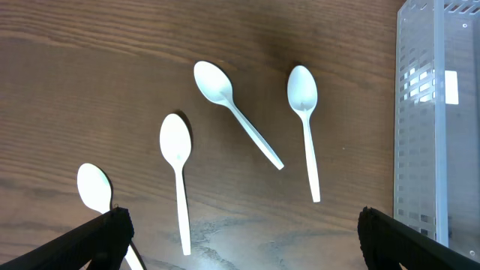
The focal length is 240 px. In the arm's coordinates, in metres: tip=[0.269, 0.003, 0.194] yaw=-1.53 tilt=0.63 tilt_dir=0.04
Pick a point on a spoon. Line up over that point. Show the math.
Spoon: pixel (214, 83)
Going straight down, the gripper lands at: (240, 193)
Offset right in the image ≈ -0.035 m
Offset up in the image ≈ 0.136 m
Image right, in the arm's axes = (cos(yaw), sin(yaw)) = (cos(-1.53), sin(-1.53)) = (0.041, -0.999)
Image up, in the arm's axes = (-sin(yaw), cos(yaw)) = (0.999, 0.041)
Move = offset right × image right + offset up × image up = -0.035 × (0.041, -0.999) + 0.136 × (0.999, 0.041) = (0.134, 0.041) m
New position = tip + move = (0.269, 0.003) + (0.134, 0.041) = (0.403, 0.044) m
Length of the move = √(0.134² + 0.041²) = 0.140 m
Lined up already (within 0.02 m)? 0.140 ≥ 0.02, so no
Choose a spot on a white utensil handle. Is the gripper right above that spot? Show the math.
White utensil handle: pixel (256, 136)
Going straight down, the gripper lands at: (240, 193)
Offset right in the image ≈ 0.019 m
Offset up in the image ≈ 0.070 m
Image right, in the arm's axes = (cos(yaw), sin(yaw)) = (cos(-1.53), sin(-1.53)) = (0.041, -0.999)
Image up, in the arm's axes = (-sin(yaw), cos(yaw)) = (0.999, 0.041)
Move = offset right × image right + offset up × image up = 0.019 × (0.041, -0.999) + 0.070 × (0.999, 0.041) = (0.071, -0.016) m
New position = tip + move = (0.269, 0.003) + (0.071, -0.016) = (0.340, -0.013) m
Length of the move = √(0.071² + (-0.016)²) = 0.073 m
Lined up (within 0.02 m)? 0.073 ≥ 0.02, so no
